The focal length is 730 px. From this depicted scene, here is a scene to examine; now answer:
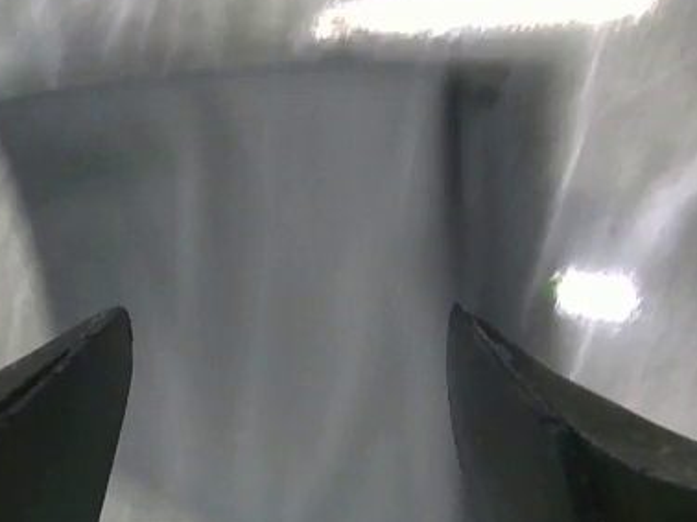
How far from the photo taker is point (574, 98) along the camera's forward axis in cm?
20.4

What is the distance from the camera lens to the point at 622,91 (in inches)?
7.74

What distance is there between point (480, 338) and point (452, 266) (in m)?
0.122

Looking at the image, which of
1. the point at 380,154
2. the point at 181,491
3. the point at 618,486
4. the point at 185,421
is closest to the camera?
the point at 618,486

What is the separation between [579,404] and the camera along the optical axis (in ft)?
0.312

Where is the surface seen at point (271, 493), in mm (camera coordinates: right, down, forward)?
(-35, 106, 335)

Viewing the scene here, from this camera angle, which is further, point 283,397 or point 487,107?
point 283,397

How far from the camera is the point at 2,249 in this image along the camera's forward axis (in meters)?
0.410

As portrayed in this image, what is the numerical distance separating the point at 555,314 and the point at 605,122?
0.200 feet

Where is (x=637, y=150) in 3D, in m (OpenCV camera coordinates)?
(0.078, -0.030, 0.199)

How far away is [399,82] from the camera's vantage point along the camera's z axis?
23.3 centimetres

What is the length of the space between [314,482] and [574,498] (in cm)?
25.3

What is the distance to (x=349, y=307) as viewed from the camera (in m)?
0.274

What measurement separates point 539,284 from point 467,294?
0.083 feet

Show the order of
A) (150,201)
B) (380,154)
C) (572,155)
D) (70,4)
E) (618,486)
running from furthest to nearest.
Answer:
(70,4), (150,201), (380,154), (572,155), (618,486)

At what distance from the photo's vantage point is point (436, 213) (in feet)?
0.790

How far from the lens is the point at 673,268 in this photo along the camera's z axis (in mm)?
204

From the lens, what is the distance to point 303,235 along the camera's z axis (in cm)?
27.6

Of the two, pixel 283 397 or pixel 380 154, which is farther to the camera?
pixel 283 397

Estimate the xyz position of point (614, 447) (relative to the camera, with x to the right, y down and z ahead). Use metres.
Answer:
(0.028, 0.020, 0.079)

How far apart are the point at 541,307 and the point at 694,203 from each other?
55mm

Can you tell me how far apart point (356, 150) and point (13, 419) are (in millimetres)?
177
